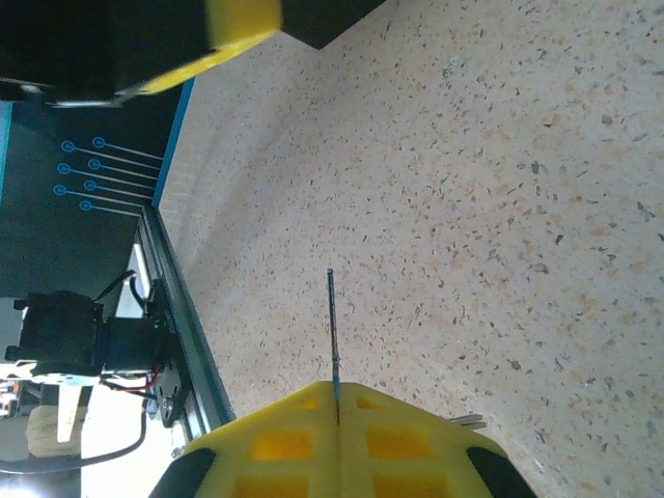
Operator: Less than 80 cm from the camera: is that where the metal rail at <182, 323> is?
Robot: Yes.
Operator: Checking: how far is the spot at <562, 74> from my camera right now? Use a full sentence.
Robot: As far as I can tell, the spot at <562, 74> is 14.9 cm from the camera.
Operator: Guess how far the spot at <271, 341> is from the lens. Use a full sentence.
Robot: Seen from the camera, the spot at <271, 341> lies at a depth of 29.3 cm.
Operator: Judging by depth only, is the spot at <169, 346> nearer to the viewer than the spot at <407, 453>?
Robot: No.
Operator: the depth at the spot at <485, 243>? Use a full sentence.
Robot: The spot at <485, 243> is at a depth of 16.6 cm.
Operator: Looking at this photo, what's the depth of the spot at <559, 252>? Use a full sentence.
Robot: Relative to the camera, the spot at <559, 252> sits at a depth of 14.2 cm.
Operator: Let me check the distance from the spot at <559, 252> to the metal rail at <182, 323>. Use a full sentence.
Robot: The straight-line distance between the spot at <559, 252> and the metal rail at <182, 323> is 40.1 cm.
